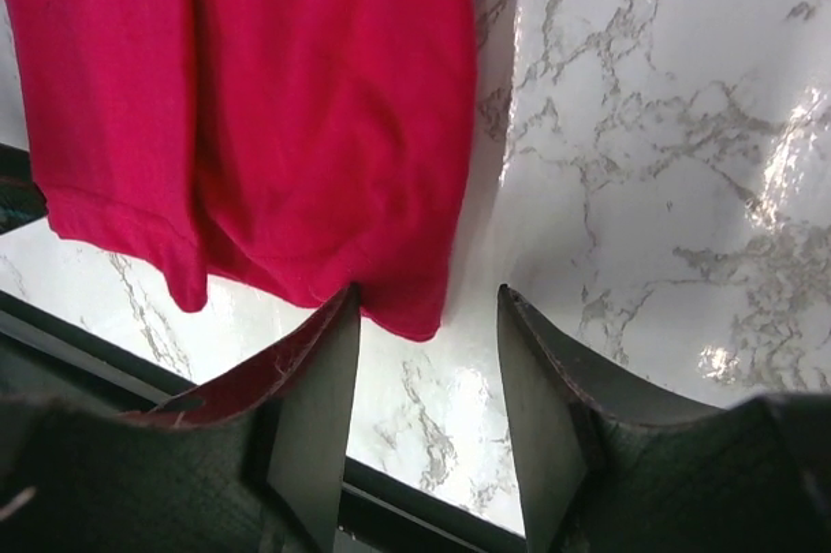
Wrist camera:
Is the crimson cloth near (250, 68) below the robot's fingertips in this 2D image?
no

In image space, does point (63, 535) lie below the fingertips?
yes

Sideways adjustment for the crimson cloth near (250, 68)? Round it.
left by 0.05 meters

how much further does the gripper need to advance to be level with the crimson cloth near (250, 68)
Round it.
0.06 meters

